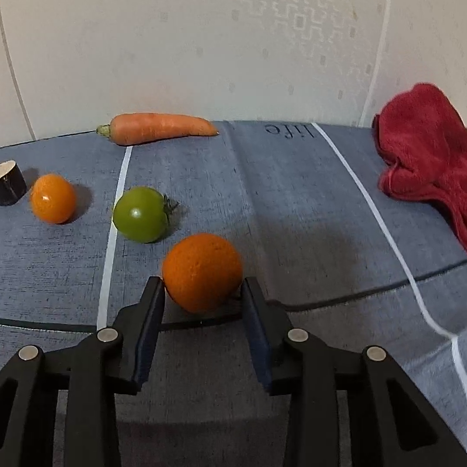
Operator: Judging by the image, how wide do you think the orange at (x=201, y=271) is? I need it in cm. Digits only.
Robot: 3.5
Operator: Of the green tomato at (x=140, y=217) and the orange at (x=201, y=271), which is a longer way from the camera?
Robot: green tomato
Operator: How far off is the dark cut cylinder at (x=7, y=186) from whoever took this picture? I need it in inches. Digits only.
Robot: 7.1
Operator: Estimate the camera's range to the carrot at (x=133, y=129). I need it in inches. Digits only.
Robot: 8.9
